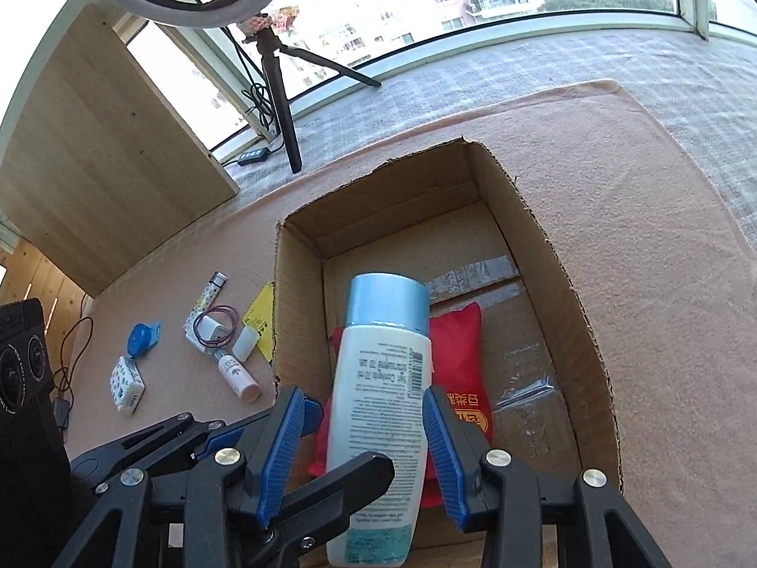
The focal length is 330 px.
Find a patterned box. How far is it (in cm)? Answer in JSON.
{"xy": [125, 384], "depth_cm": 35.0}
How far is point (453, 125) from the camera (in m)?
0.311
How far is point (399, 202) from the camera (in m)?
0.255
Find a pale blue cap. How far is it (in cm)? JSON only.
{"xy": [388, 302], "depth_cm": 15.7}
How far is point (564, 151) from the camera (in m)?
0.238
